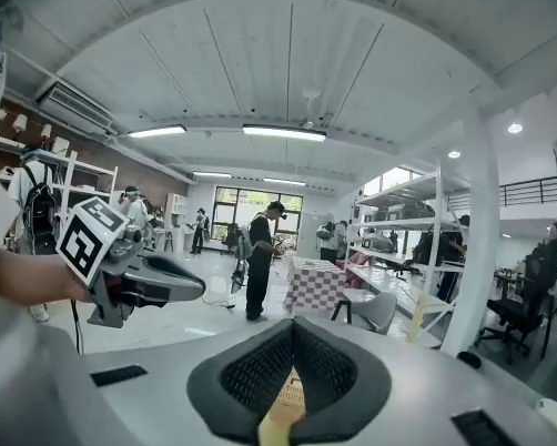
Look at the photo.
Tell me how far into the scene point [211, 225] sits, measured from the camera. about 5.272 meters
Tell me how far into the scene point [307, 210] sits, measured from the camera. about 5.149 meters
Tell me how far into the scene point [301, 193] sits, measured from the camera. about 5.221 meters
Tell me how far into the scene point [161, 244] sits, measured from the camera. about 4.663 meters
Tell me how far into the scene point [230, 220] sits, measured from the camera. about 5.174 meters
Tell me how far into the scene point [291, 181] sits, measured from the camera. about 4.611 meters
